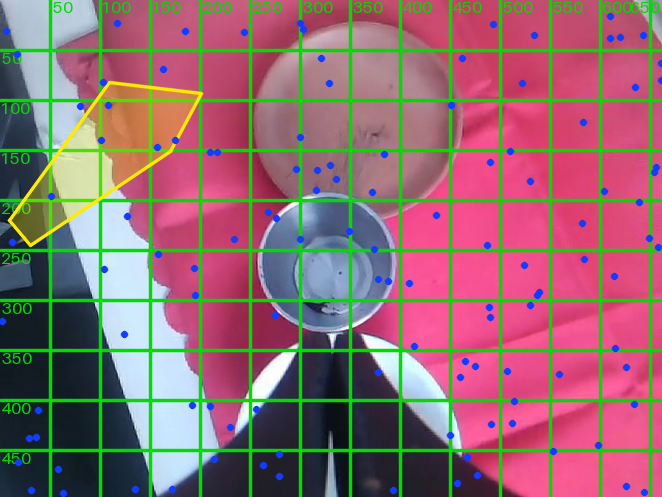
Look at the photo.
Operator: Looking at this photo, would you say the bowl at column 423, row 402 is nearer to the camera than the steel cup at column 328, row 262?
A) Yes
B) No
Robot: A)
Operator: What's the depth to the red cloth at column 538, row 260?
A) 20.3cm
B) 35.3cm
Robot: B)
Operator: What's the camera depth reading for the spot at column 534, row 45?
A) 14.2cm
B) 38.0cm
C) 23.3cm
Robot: B)
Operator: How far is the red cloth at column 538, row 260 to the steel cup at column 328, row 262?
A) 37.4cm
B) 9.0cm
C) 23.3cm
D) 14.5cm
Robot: D)
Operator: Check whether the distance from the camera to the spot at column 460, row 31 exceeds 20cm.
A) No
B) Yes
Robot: B)
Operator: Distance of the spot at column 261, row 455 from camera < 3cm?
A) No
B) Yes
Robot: A)
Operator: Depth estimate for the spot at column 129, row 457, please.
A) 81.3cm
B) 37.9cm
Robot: B)
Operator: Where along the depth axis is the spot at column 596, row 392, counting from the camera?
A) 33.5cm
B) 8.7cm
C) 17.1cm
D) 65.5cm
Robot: A)
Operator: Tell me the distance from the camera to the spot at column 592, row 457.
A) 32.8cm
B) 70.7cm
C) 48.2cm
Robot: A)
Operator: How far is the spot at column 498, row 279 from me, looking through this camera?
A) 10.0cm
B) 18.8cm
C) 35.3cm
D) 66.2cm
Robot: C)
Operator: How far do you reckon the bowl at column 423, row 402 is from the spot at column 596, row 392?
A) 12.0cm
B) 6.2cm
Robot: A)
